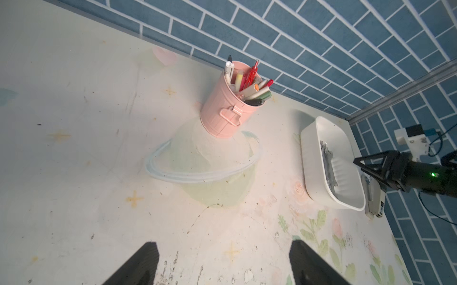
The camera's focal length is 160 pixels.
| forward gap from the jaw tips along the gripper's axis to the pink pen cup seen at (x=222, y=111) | 9 inches |
